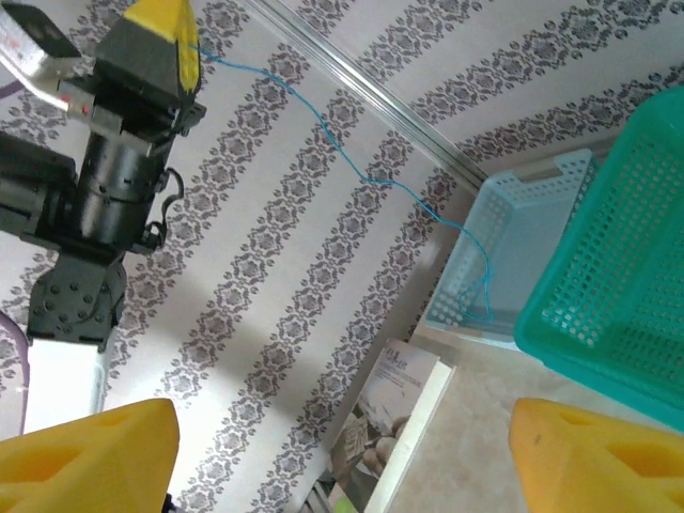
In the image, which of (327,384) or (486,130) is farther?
(327,384)

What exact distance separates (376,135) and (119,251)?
2.058 ft

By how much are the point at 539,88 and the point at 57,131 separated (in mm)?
750

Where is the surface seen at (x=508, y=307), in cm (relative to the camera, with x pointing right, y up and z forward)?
(26.1, -7.3, 66.1)

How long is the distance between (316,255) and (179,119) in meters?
0.540

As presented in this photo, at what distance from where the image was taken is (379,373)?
790 millimetres

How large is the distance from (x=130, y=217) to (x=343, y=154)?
560 millimetres

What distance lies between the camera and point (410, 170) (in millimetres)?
899

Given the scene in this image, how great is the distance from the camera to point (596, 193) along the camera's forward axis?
0.490m

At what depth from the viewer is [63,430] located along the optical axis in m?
0.075

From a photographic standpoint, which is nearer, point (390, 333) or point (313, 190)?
point (313, 190)

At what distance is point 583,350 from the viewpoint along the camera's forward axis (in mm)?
493

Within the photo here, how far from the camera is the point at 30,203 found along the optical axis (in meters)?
0.313

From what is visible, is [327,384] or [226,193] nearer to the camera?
[226,193]

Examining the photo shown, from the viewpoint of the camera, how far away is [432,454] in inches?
24.99

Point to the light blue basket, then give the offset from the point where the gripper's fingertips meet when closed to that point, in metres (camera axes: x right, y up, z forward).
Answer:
(534,208), offset (0.333, 0.125, 0.631)

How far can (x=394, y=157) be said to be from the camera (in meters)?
0.883

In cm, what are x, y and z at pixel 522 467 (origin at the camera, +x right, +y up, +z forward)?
(3.9, -4.4, 8.9)
